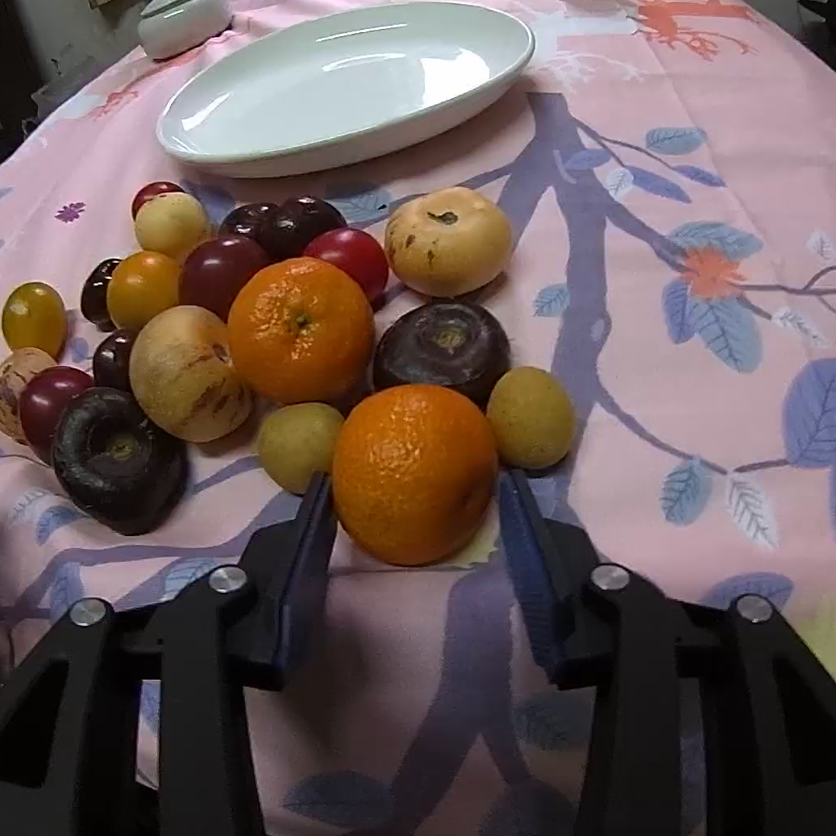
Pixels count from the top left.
Vertical direction in the photo, the orange located at 417,464 to the white ceramic pot located at 188,13: up.
To reach the white plate located at 368,82, the white ceramic pot located at 188,13 would have to move horizontally in the image, toward the right.
Along the image's vertical axis, the orange located at 417,464 is displaced from the white plate located at 368,82 in this direction: down.
The white ceramic pot located at 188,13 is placed, relative to the orange located at 417,464, to the left in this shot.
the depth move for the white ceramic pot located at 188,13 to reach the white plate located at 368,82, relative to the camera, is closer
Pushing the white plate located at 368,82 to the orange located at 417,464 moves it, in depth from the camera, closer
